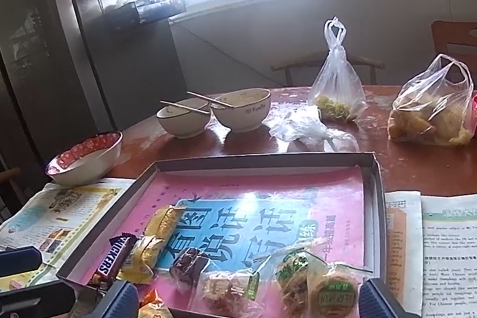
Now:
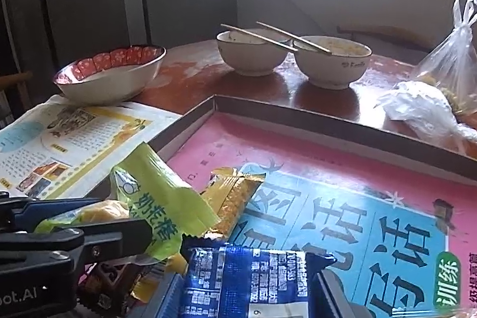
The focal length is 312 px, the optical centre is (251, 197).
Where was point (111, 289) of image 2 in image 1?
[106, 278]
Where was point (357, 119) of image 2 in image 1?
[262, 150]
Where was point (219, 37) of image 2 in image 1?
[158, 114]
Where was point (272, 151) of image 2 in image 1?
[195, 188]
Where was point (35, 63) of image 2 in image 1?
[15, 157]
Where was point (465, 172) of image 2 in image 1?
[328, 163]
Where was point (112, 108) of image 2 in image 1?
[92, 185]
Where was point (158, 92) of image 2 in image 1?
[123, 166]
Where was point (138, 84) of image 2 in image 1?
[107, 164]
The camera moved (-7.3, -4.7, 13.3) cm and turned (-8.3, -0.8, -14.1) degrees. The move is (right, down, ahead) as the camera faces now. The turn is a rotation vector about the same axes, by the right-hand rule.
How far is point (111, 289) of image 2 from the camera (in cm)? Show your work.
Same point in image 1: (106, 278)
Lens distortion: too large to triangulate
Depth by eye ≈ 15.0 cm
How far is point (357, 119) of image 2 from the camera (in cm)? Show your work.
Same point in image 1: (262, 150)
Lens distortion: too large to triangulate
Depth by eye ≈ 34.7 cm
